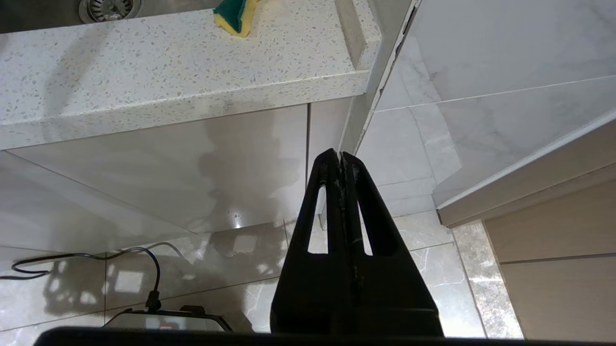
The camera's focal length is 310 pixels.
- Can you tell how far point (229, 240) is from the camera? [cm] Leave out the unit.
= 99.3
- Who's closer to the camera, point (160, 263) or point (136, 64)?
= point (136, 64)
- Tell me how far into the scene point (134, 188) sits, measured from the camera. [cm] Leave out the unit.
= 51.3
- How much distance separates the camera from point (337, 15)? [cm] Leave out the unit.
= 29.0
- i need the depth for point (600, 239)
[cm] Leave out the unit.
= 61.4
- Is point (553, 84) more than 82 cm from where the picture was taken?
= No.
- I need the actual distance from point (600, 239) to point (553, 84), not the on-screen one. [cm] Leave out the unit.
= 47.0
- If you stretched a string from point (134, 188) straight to point (337, 15), how long would it be? [cm] Leave out the unit.
= 42.6
